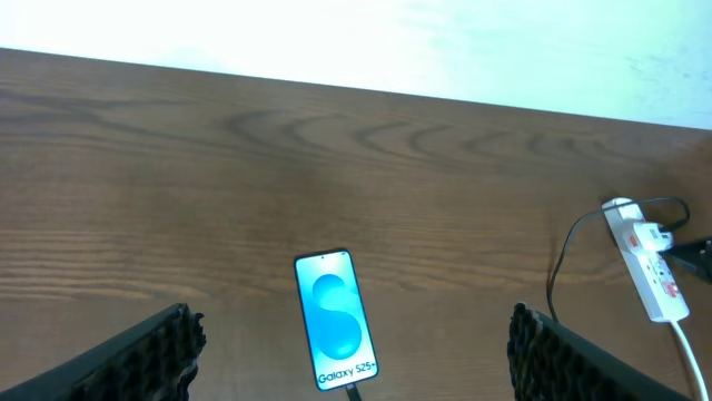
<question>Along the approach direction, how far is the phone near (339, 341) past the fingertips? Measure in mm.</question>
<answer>241 mm</answer>
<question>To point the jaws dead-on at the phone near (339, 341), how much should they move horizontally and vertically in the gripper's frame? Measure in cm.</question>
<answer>2.3 cm left / 26.7 cm down</answer>
